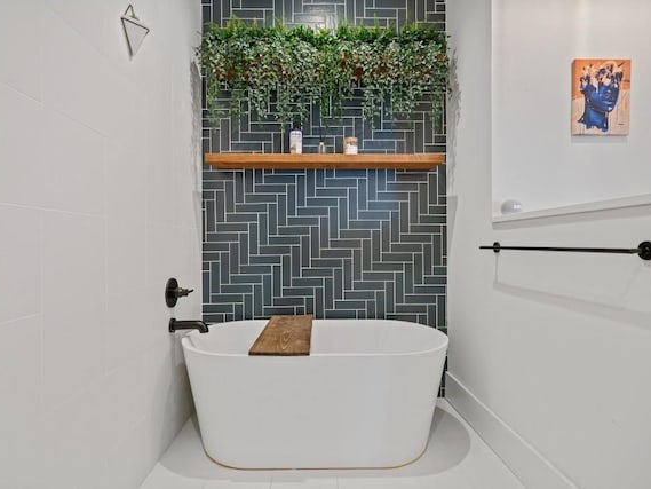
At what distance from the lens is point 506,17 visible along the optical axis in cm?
202

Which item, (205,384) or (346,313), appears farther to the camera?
(346,313)

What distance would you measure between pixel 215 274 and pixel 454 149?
167cm

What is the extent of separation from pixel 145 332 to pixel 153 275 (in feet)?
0.81

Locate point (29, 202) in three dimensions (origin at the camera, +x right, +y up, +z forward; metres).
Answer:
(-0.72, 0.10, 0.99)

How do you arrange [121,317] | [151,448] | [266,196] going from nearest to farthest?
[121,317] < [151,448] < [266,196]

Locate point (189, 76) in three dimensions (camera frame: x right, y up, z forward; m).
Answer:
(-0.78, 0.96, 2.34)

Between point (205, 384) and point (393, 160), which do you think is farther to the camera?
point (393, 160)

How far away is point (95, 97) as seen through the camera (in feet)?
4.20

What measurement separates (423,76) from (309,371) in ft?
5.77

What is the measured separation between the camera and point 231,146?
8.47ft

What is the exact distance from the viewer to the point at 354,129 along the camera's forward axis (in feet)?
8.54

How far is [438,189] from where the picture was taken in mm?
2629

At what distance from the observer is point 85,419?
3.99ft

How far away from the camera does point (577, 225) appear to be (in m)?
1.36

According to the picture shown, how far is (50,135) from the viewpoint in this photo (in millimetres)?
1074

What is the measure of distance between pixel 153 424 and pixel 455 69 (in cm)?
247

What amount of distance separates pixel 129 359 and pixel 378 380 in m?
0.97

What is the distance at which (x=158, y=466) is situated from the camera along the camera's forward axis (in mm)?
1769

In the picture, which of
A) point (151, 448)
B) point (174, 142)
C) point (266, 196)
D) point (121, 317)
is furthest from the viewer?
point (266, 196)

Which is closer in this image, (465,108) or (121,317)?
(121,317)

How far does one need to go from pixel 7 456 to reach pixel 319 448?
45.1 inches

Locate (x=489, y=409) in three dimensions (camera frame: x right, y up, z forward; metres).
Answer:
(0.78, -0.79, 1.98)
